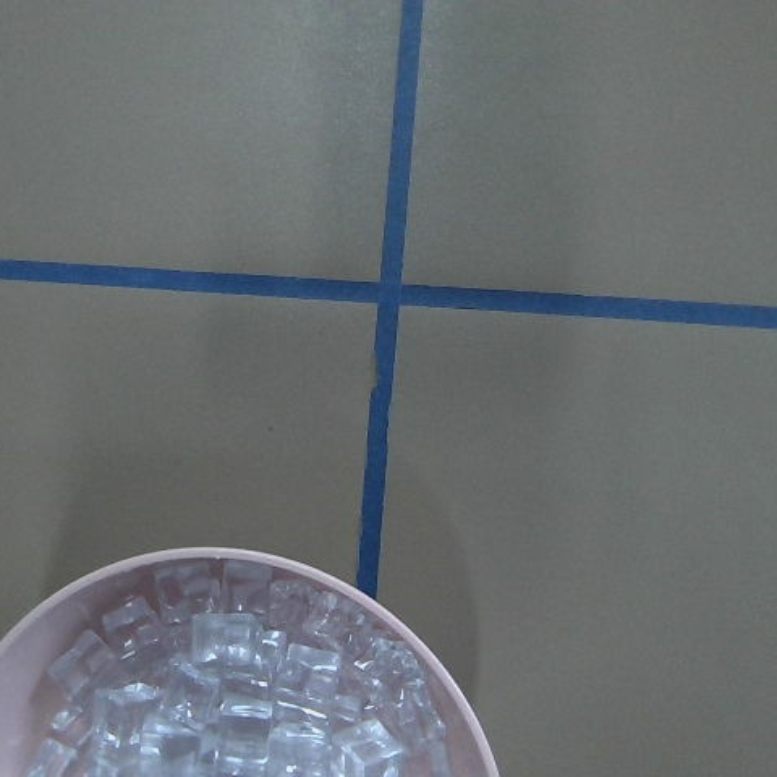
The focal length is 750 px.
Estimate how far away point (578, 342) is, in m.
0.349
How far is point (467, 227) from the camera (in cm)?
35.7
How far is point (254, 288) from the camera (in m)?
0.364
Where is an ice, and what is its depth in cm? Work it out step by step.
Pixel: (298, 745)
Edges: (269, 749), (331, 749)
Span in pixels = 331 - 269 = 62 px
Actual span ≈ 2.4 cm
Depth = focal length * actual span / span in pixels = 750 * 2.4 / 62 = 29.0 cm
